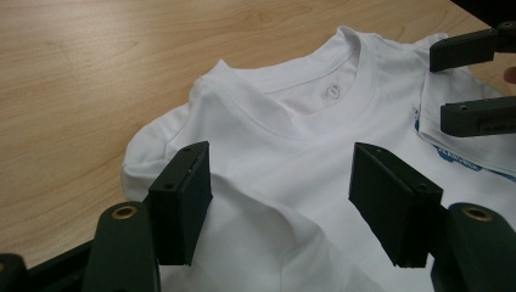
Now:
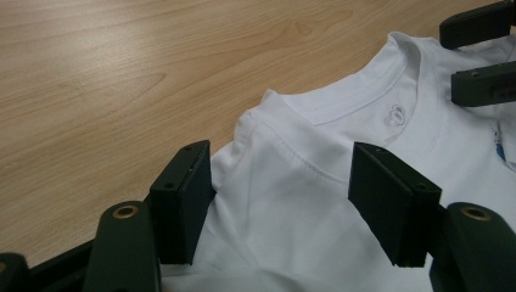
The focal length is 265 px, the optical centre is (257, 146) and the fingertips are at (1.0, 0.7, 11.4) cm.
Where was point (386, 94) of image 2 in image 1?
[328, 75]
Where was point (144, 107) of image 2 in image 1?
[116, 65]
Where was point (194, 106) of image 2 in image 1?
[158, 68]
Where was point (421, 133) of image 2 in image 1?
[351, 106]
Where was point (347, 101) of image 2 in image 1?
[291, 77]
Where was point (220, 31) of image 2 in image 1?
[191, 13]
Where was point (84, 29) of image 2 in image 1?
[71, 2]
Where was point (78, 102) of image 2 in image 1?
[60, 56]
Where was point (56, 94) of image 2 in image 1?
[42, 48]
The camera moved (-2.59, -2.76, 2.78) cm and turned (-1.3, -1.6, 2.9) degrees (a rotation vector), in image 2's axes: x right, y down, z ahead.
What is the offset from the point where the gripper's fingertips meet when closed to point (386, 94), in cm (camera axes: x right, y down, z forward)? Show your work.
Match in image 1: (328, 75)
Lens distortion: small
With the camera's turn undone = (328, 75) rotated by (1.3, 1.6, -2.9) degrees = (333, 64)
Parallax in x = 333 - 386 = -53 px
Pixels from centre = 333 - 257 = 76 px
Depth = (focal length × move right - pixels from centre × move ahead) / parallax = (265 × (-2.59) - 76 × 2.78) / (-53) = (-686.35 - 211.28) / (-53) = -897.63 / (-53) = 16.9 cm
Right of the camera = (x - centre x) × depth / focal length = (386 - 257) × 16.9 / 265 = 8.2 cm
Down from the camera = (y - centre y) × depth / focal length = (94 - 146) × 16.9 / 265 = -3.3 cm
Offset = (right, down, depth) - fingertips = (8.2, -3.3, 16.9) - (1.0, 0.7, 11.4) = (7.2, -4.0, 5.5) cm
Would closing now pinch that exact spot? no
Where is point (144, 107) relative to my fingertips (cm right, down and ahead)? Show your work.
Match in image 1: (116, 65)
Lens distortion: small
With the camera's turn undone = (116, 65) rotated by (1.3, 1.6, -2.9) degrees = (120, 67)
Parallax in y = 67 - 107 = -40 px
Pixels from centre = 67 - 146 = -79 px
Depth = (focal length × move down - pixels from centre × move ahead) / parallax = (265 × (-2.76) - (-79) × 2.78) / (-40) = (-731.4 - (-219.62)) / (-40) = -511.78 / (-40) = 12.8 cm
Right of the camera = (x - centre x) × depth / focal length = (144 - 257) × 12.8 / 265 = -5.5 cm
Down from the camera = (y - centre y) × depth / focal length = (107 - 146) × 12.8 / 265 = -1.9 cm
Offset = (right, down, depth) - fingertips = (-5.5, -1.9, 12.8) - (1.0, 0.7, 11.4) = (-6.5, -2.6, 1.4) cm
Would closing now pinch that exact spot? no
